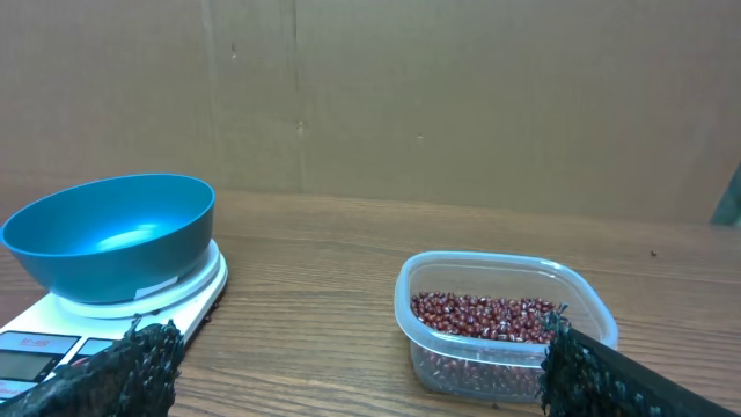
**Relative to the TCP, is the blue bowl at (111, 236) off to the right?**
nope

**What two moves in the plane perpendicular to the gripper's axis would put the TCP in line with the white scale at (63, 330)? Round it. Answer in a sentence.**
The in-plane displacement from the gripper axis to the white scale at (63, 330) amounts to 26 centimeters left and 15 centimeters down.

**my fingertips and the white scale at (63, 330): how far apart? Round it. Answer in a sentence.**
The distance separating the white scale at (63, 330) from the fingertips is 34 centimeters.

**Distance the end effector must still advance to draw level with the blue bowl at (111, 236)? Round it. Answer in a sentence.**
The forward distance from the fingertips along the approach axis to the blue bowl at (111, 236) is 28 centimeters.

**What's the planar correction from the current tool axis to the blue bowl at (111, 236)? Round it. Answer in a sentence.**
In the gripper's frame, pointing the fingers straight at the blue bowl at (111, 236) calls for a shift of 28 centimeters left and 13 centimeters down.

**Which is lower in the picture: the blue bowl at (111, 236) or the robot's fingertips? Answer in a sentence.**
In the picture, the robot's fingertips appear lower than the blue bowl at (111, 236).

